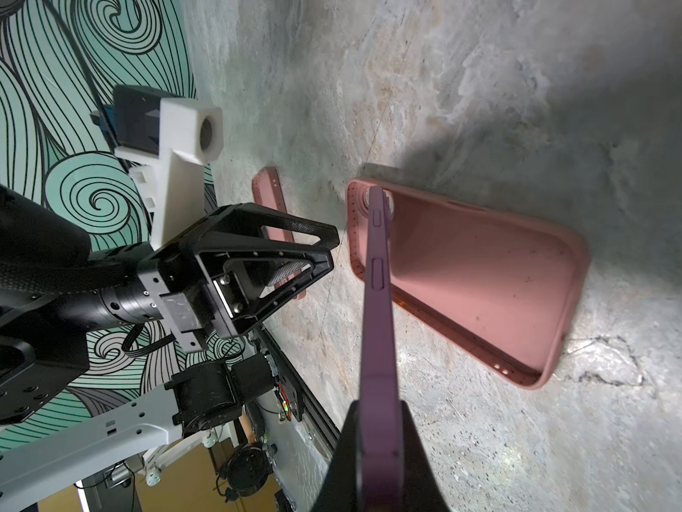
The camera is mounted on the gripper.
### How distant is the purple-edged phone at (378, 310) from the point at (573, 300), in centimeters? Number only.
8.7

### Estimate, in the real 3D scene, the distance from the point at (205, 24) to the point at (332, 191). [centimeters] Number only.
35.6

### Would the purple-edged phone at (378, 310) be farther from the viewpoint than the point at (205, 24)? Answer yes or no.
no

